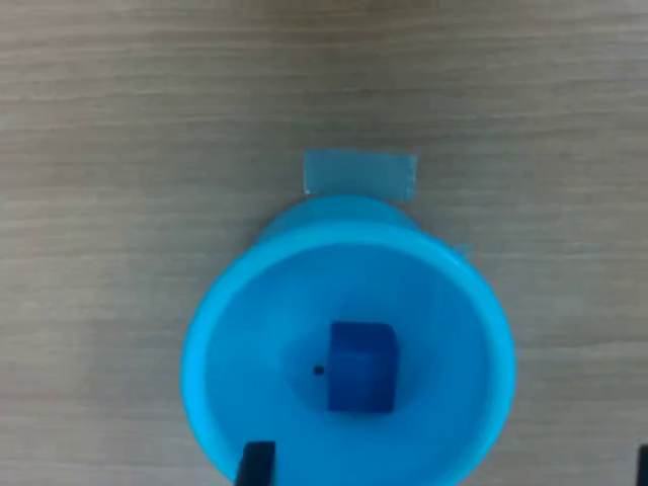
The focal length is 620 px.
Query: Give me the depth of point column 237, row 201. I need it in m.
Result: 0.246
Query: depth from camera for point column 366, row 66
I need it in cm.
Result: 23.0
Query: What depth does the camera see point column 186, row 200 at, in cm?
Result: 24.5
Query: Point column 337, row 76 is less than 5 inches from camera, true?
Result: no
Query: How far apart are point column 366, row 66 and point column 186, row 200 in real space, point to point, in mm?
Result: 87
